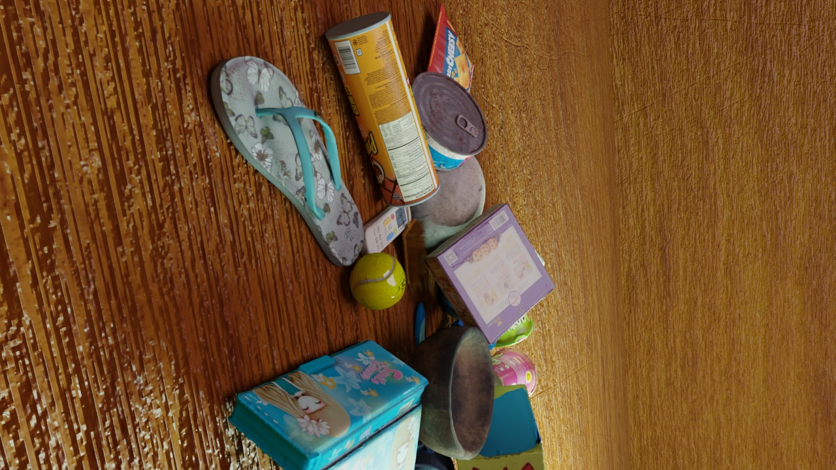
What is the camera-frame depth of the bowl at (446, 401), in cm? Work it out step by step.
Opposite edges: (446, 328), (463, 459)
True span across the line of sight ≈ 16.8 cm
Span in pixels = sqrt((463 - 446)^2 + (459 - 328)^2) = 132 px
Focal length ≈ 600 px
Depth = focal length * true span / span in pixels = 600 * 16.8 / 132 = 76.4 cm
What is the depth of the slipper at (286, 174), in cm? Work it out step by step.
Opposite edges: (219, 63), (363, 241)
True span across the line of sight ≈ 23.0 cm
Span in pixels = sqrt((363 - 219)^2 + (241 - 63)^2) = 229 px
Depth = focal length * true span / span in pixels = 600 * 23.0 / 229 = 60.3 cm
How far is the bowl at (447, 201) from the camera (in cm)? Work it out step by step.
Opposite edges: (412, 218), (482, 170)
True span across the line of sight ≈ 12.5 cm
Span in pixels = sqrt((482 - 412)^2 + (218 - 170)^2) = 85 px
Depth = focal length * true span / span in pixels = 600 * 12.5 / 85 = 88.2 cm
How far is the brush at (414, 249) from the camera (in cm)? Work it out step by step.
Opposite edges: (412, 218), (419, 288)
True span across the line of sight ≈ 9.4 cm
Span in pixels = sqrt((419 - 412)^2 + (288 - 218)^2) = 70 px
Depth = focal length * true span / span in pixels = 600 * 9.4 / 70 = 80.6 cm
